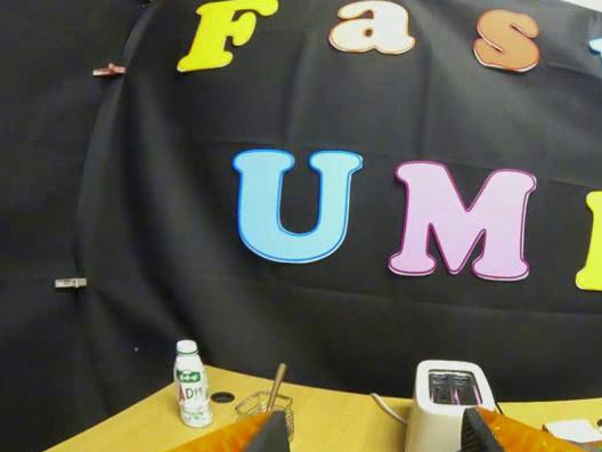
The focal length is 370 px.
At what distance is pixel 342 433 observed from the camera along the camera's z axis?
620 millimetres

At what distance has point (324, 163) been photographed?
36.38 inches

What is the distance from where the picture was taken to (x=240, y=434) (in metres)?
0.120

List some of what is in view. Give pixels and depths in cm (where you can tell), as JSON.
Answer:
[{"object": "wire basket", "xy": [267, 404]}, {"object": "white toaster", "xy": [448, 397], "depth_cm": 50.9}, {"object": "small bottle", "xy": [193, 386], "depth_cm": 60.9}]

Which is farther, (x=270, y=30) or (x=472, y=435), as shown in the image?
(x=270, y=30)

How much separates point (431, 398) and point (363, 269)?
1.423 ft

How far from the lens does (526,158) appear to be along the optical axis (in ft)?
2.633

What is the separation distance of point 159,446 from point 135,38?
1.485m

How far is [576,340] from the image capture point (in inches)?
28.93

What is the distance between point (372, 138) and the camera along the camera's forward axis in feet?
2.940

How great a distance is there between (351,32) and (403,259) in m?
0.746

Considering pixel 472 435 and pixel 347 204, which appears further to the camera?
pixel 347 204

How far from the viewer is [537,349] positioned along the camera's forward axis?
2.490 ft

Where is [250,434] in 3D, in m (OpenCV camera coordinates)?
(-0.024, 0.090, 0.120)

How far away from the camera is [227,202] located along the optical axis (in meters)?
0.972

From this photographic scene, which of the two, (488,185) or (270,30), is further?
(270,30)

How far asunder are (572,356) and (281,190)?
956 mm

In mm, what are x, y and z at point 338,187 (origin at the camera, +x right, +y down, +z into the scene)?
(91, -109, 910)
